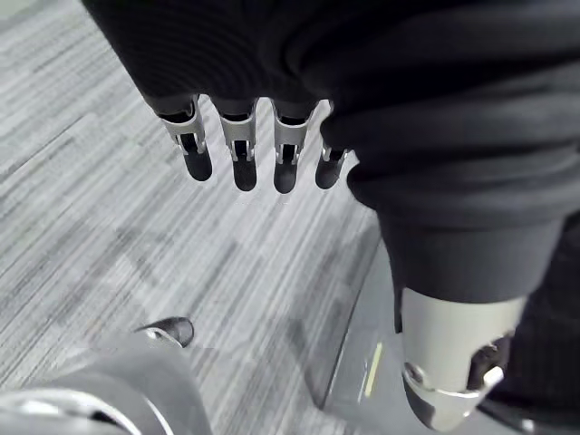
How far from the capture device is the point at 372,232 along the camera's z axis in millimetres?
808

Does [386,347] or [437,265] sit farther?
[386,347]

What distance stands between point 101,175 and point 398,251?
687mm

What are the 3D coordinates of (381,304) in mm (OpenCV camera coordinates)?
(183, 171, 599)

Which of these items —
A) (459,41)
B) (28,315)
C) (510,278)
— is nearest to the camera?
(459,41)

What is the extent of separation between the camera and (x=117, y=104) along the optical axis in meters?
0.652

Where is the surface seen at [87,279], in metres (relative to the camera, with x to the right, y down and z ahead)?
(-0.390, 0.099, 0.513)

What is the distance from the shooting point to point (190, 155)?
151 mm

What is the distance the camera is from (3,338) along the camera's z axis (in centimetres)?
44.3

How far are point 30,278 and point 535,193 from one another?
2.228ft

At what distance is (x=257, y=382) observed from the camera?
55.8cm

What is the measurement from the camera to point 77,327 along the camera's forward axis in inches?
19.08

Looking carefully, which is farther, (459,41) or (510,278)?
(510,278)

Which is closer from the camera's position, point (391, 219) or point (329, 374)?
point (391, 219)

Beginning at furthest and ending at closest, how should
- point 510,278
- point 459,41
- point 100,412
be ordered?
point 100,412
point 510,278
point 459,41

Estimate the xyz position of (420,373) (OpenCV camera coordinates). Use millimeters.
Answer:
(39, 47, 88)

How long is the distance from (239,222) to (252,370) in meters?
0.323

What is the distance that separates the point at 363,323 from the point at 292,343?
166 millimetres

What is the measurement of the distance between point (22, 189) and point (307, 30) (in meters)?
0.708

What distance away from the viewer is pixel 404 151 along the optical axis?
53 millimetres

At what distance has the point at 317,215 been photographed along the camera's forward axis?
75.7 cm

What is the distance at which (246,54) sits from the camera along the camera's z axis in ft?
0.210

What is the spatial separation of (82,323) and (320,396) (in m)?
0.485
